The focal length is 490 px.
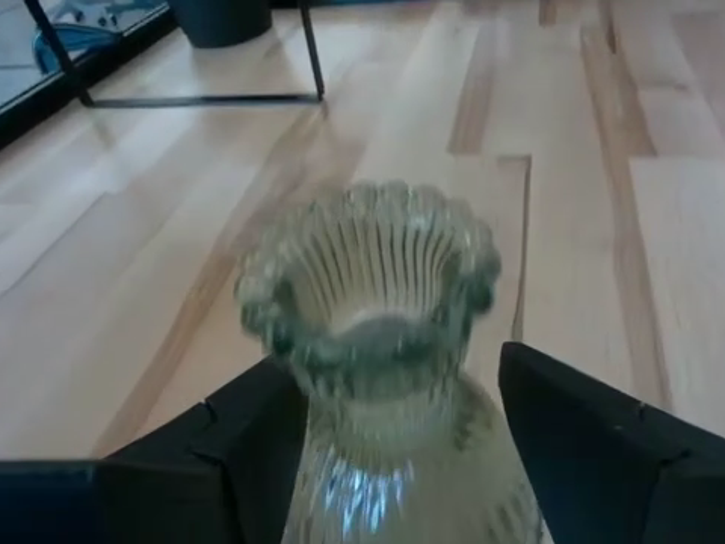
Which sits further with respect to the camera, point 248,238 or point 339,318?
point 248,238

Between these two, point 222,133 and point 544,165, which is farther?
point 222,133

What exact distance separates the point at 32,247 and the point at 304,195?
14.5cm

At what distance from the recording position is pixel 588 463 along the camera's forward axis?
0.236ft

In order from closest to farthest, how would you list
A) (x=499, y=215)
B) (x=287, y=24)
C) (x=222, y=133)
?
(x=499, y=215)
(x=222, y=133)
(x=287, y=24)

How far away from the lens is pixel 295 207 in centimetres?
24.5

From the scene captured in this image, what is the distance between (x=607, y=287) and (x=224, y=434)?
159 mm

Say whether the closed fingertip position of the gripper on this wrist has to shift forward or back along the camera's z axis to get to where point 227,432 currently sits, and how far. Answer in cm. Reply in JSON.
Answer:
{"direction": "back", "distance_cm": 4.5}

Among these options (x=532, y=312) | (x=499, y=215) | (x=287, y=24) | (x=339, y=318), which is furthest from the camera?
(x=287, y=24)

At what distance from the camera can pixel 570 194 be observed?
22.2 cm

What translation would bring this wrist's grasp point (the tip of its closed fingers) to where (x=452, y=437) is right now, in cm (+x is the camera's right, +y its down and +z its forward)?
(1.4, 2.5, 2.3)

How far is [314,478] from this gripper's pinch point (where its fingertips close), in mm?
47

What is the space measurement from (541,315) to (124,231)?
0.204 meters

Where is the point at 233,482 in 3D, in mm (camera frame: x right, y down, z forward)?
(-16, 27, 61)

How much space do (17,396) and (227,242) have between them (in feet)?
0.338

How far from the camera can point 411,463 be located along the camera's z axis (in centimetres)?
12.6

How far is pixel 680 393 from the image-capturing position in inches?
5.74

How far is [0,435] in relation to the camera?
6.71 inches

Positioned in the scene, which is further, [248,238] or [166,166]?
[166,166]

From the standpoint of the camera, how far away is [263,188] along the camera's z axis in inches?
10.33

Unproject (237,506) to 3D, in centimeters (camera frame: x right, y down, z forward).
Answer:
(-1.6, 3.0, 6.3)

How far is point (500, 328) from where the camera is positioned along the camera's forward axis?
0.173 metres

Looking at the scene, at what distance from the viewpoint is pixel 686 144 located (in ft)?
0.774

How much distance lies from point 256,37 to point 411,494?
0.427 m

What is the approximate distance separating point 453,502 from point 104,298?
6.76 inches

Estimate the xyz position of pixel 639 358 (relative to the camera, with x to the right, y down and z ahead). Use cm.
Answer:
(8.9, 2.8, 15.6)

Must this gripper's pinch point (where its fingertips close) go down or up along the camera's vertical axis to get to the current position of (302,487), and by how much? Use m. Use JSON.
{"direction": "down", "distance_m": 0.038}
